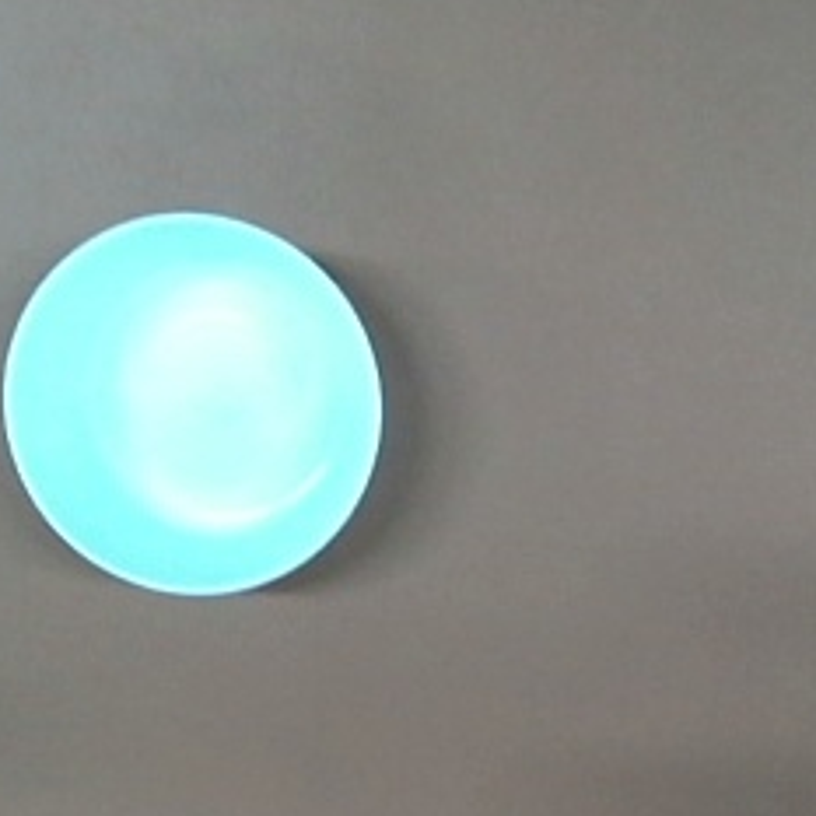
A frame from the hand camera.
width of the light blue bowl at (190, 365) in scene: 12.2 cm.
